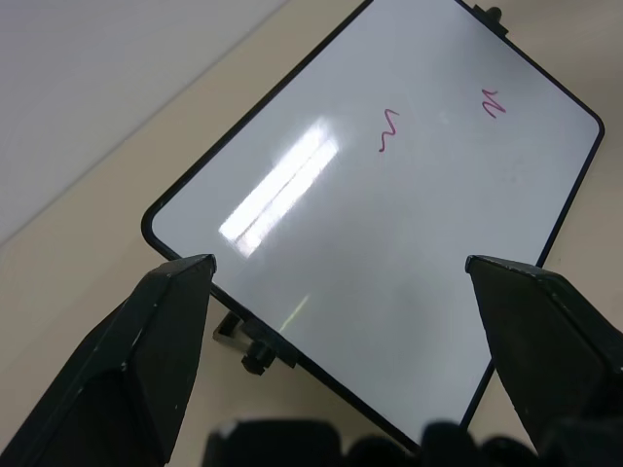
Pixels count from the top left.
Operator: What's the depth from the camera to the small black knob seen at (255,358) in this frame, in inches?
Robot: 6.8 inches
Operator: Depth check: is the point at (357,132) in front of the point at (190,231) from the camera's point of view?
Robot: No
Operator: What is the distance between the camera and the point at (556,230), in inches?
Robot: 9.7 inches
